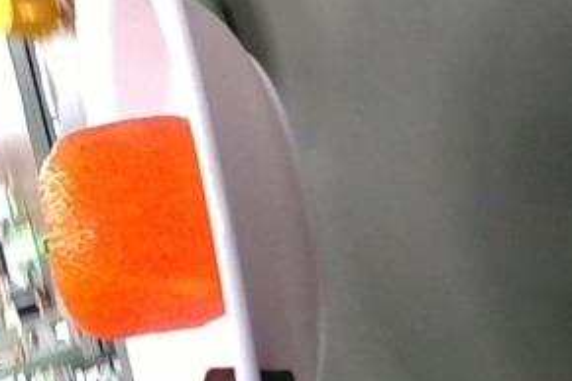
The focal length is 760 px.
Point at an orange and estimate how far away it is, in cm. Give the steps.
Pixel: (134, 270)
Edges: (111, 124), (144, 332)
Span in the image = sqrt((144 - 111)**2 + (332 - 124)**2) = 211 px
Physical span ~ 5.7 cm
Distance = focal length * physical span / span in the image = 760 * 5.7 / 211 = 20.5 cm
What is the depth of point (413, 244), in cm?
38.2
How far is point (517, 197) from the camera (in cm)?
30.3
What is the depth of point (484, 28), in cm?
29.7
